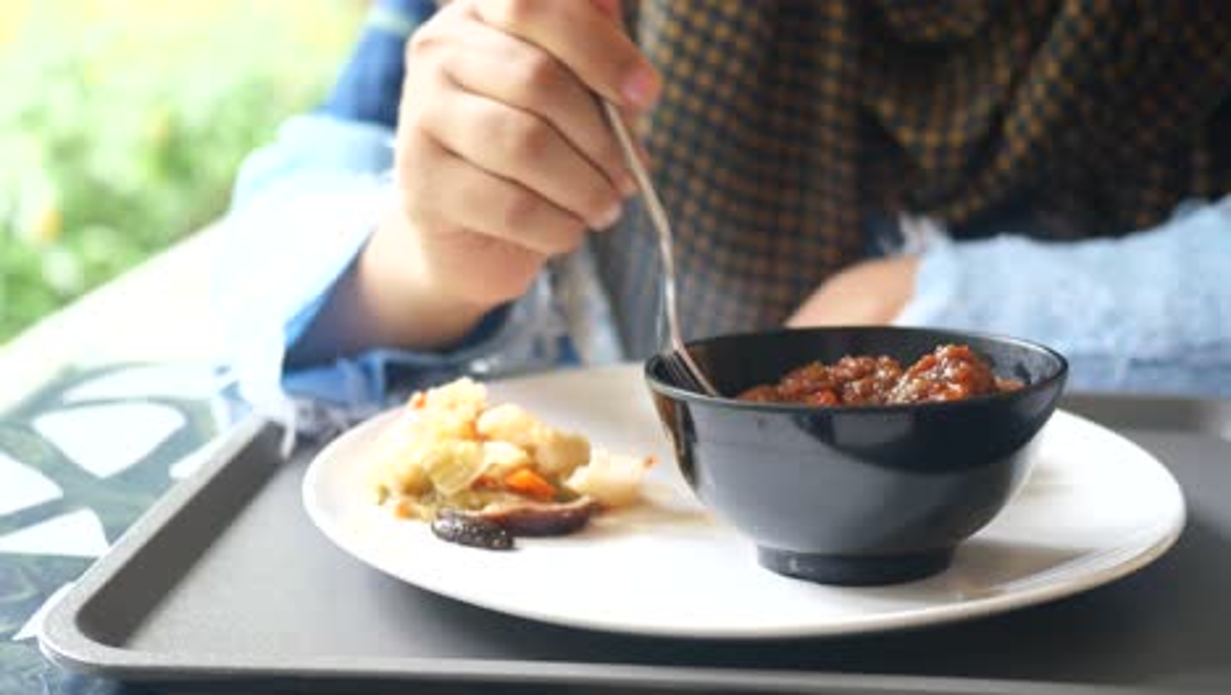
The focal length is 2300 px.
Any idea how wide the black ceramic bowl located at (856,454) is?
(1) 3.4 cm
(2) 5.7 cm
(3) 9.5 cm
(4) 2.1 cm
(3)
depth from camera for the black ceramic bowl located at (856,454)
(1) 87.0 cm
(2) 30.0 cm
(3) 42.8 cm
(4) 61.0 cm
(4)
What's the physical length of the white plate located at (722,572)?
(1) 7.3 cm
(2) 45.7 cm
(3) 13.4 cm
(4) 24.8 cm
(4)
